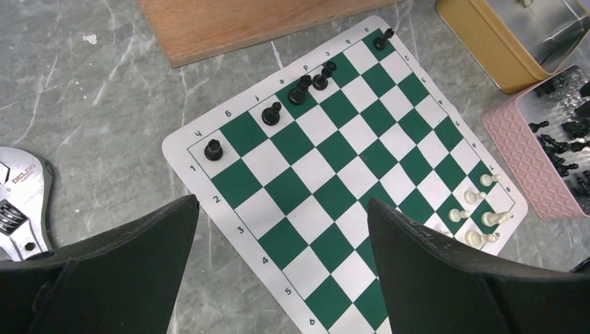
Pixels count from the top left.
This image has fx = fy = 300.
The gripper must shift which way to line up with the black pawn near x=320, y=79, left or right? Right.
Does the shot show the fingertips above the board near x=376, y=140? No.
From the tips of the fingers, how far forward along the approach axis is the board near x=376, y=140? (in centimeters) 17.0cm.
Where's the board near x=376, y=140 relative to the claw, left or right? Right.
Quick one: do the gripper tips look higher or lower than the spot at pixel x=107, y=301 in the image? Higher.
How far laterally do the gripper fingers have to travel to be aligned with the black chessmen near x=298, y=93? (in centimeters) Right by 0.8cm.
